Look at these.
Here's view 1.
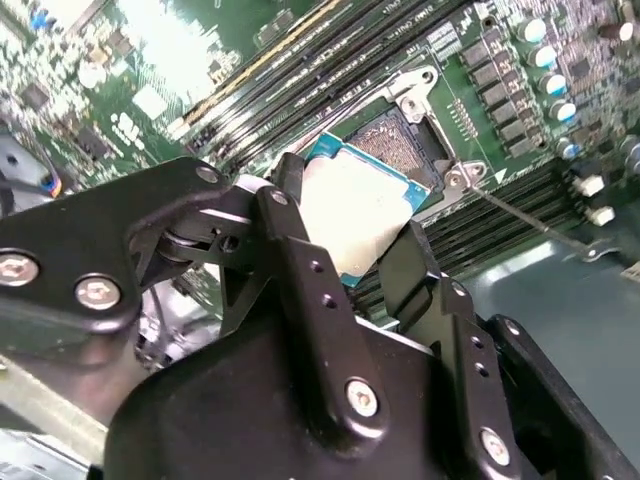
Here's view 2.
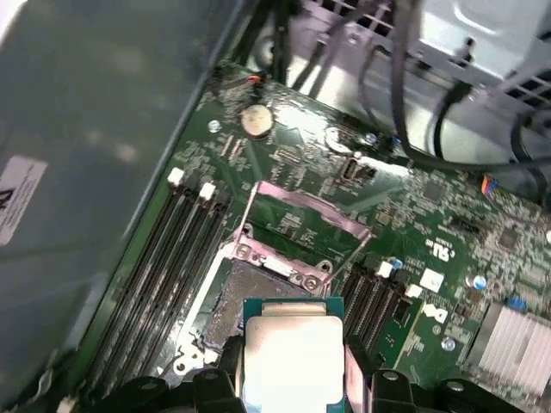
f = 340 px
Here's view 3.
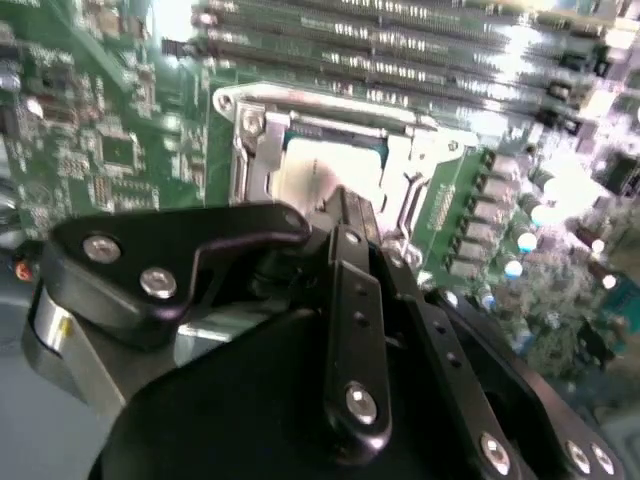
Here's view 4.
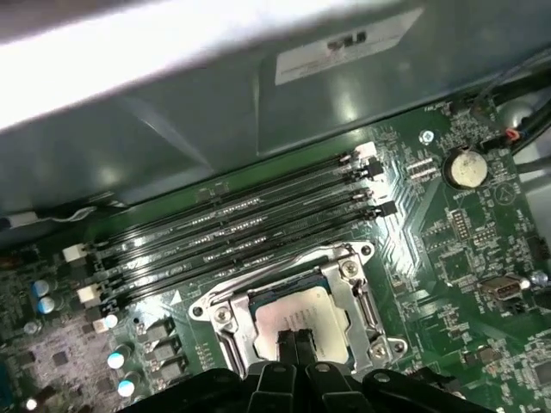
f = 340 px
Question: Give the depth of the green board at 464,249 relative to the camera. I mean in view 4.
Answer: 7.3 in

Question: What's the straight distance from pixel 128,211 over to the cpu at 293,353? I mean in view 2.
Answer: 4.8 in

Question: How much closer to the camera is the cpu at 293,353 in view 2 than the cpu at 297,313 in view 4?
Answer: 1.1 in

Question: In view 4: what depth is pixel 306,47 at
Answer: 2.6 in

